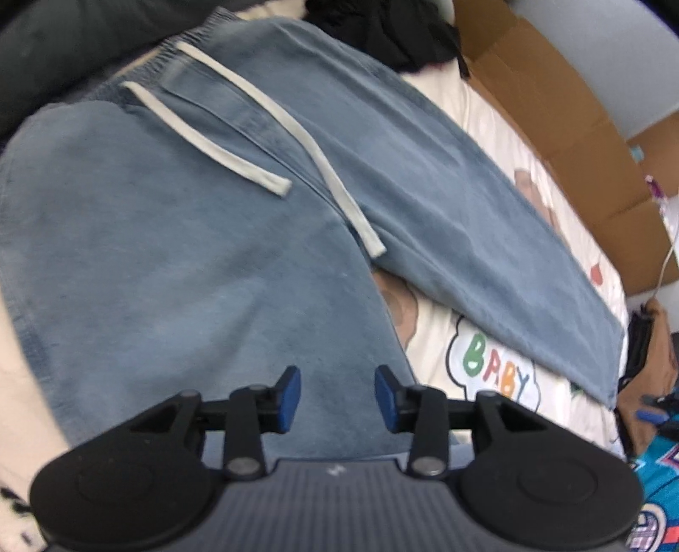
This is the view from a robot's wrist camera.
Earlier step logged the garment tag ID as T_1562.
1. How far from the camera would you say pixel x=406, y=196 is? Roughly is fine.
Approximately 11 inches.
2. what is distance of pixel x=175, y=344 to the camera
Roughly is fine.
Approximately 8 inches.
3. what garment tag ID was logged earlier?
The garment tag ID logged earlier was T_1562.
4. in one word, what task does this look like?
Folding
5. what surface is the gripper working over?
A bed or similar soft surface covered with a cream printed sheet.
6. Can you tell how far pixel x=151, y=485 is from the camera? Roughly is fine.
Approximately 2 inches.
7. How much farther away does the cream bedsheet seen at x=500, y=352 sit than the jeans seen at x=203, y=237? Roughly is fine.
Approximately 4 inches.
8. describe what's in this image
A black gripper with blue fingertips is over blue-grey drawstring pants spread on a cream cartoon-print sheet, with a cardboard box and dark fabric nearby.
